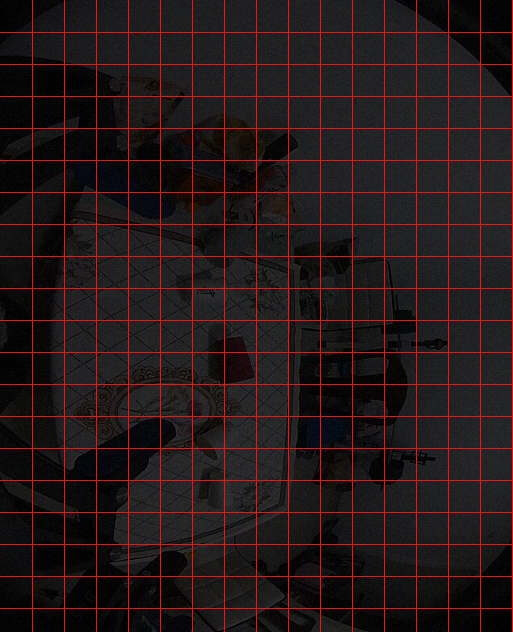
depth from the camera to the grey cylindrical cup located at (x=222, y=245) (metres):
0.55
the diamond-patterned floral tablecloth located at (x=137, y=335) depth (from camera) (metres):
0.48
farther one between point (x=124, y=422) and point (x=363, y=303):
point (x=363, y=303)
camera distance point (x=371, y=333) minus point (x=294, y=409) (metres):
1.42
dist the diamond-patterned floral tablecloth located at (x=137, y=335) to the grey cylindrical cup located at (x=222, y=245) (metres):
0.28
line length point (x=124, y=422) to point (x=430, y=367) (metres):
2.24
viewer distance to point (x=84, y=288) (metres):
0.41
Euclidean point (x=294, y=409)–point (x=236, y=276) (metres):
0.46
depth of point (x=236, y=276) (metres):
0.66
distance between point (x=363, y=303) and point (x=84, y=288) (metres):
1.36
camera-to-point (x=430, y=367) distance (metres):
1.63
